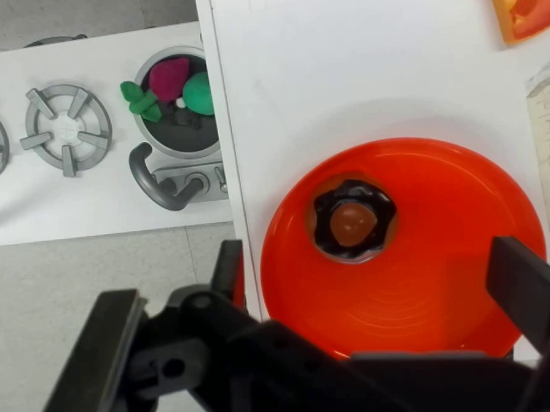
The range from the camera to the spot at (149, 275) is 127.9cm.
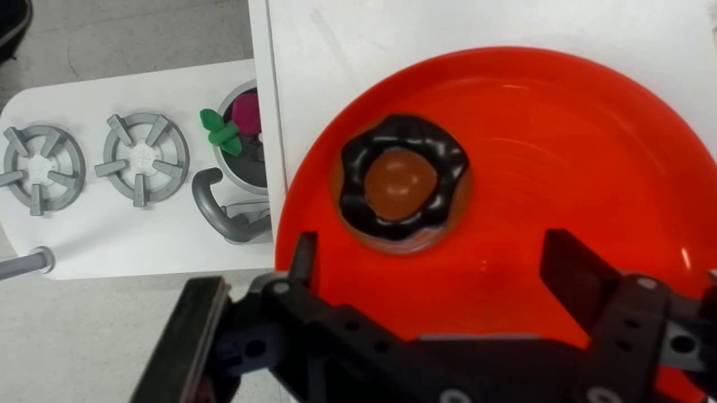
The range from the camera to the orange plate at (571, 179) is 17.8cm.
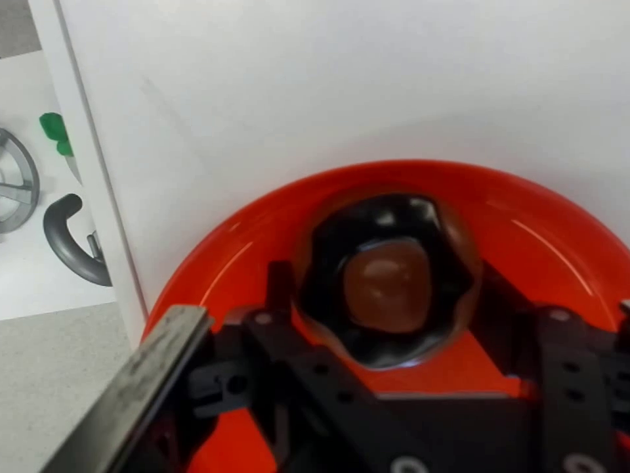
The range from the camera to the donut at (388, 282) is 14.4cm.
